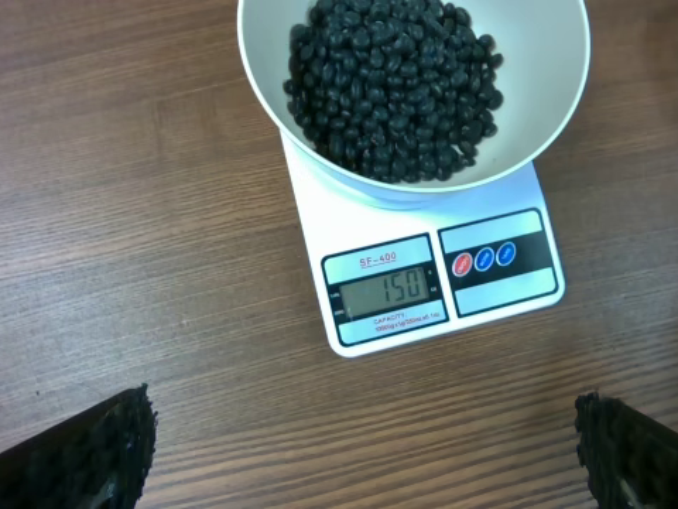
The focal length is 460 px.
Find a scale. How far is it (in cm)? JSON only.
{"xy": [430, 270], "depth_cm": 28.0}
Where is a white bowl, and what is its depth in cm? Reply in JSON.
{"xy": [537, 27], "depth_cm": 25.3}
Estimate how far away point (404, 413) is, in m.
0.283
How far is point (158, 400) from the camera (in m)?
0.274
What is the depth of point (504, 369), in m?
0.292
